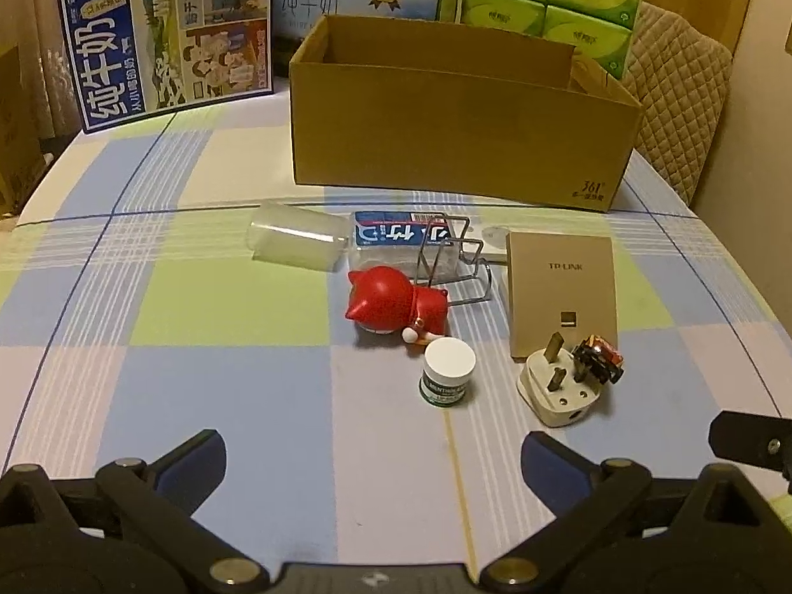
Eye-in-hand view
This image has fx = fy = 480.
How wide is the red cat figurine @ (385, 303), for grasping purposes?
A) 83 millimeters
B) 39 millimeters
B
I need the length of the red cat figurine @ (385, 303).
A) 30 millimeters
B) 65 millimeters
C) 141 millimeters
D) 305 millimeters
B
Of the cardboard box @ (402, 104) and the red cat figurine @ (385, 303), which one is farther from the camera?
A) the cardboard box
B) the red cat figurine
A
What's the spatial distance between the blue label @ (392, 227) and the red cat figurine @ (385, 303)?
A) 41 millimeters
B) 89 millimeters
B
